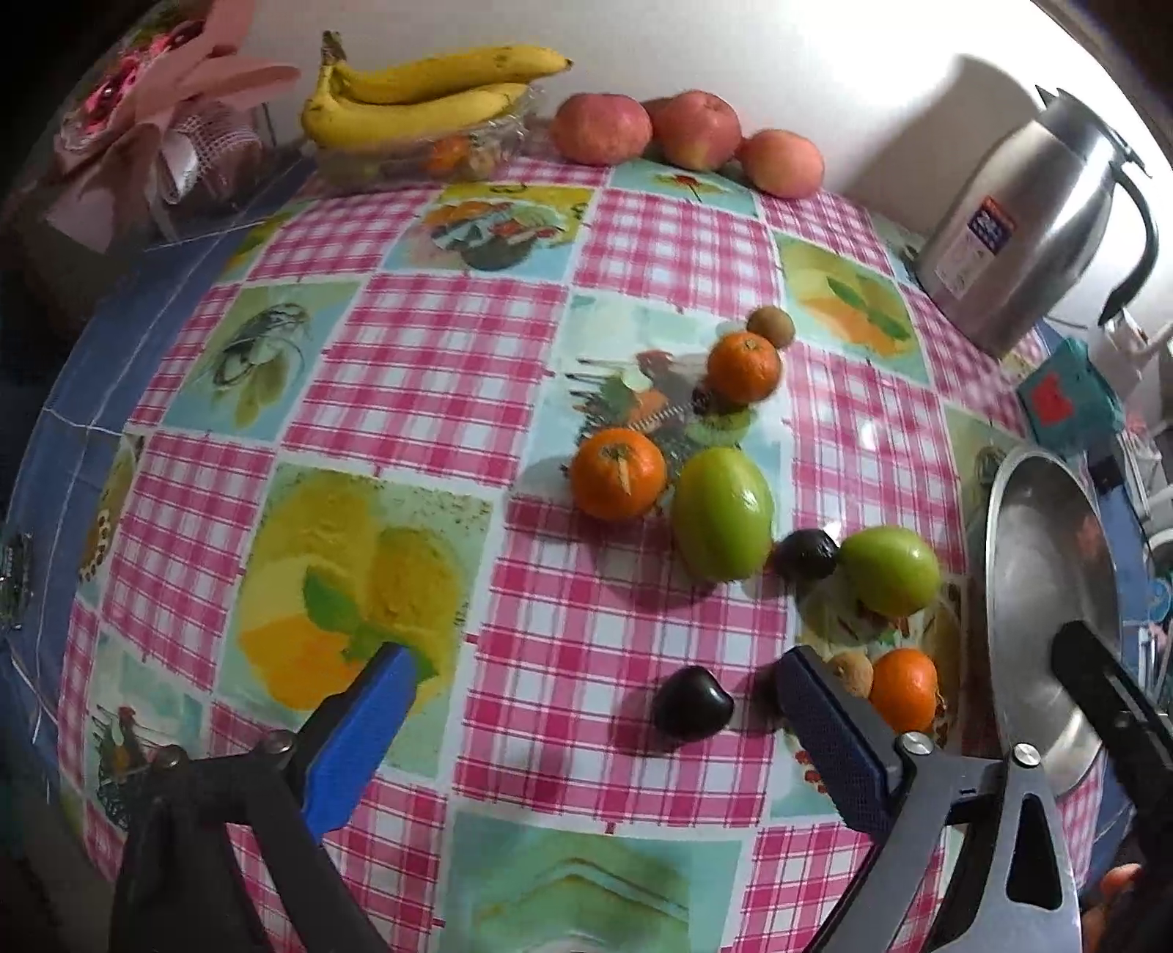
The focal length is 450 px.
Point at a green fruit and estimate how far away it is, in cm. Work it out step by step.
Pixel: (723, 504)
Opposite edges: (722, 447), (722, 580)
Apparent span = 580 - 447 = 133 px
Actual span ≈ 4.8 cm
Distance from the camera = focal length * actual span / apparent span = 450 * 4.8 / 133 = 16.2 cm
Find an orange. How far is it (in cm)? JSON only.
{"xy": [902, 696], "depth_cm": 13.4}
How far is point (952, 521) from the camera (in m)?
0.198
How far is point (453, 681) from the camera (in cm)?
15.6
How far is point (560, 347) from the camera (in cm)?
21.0
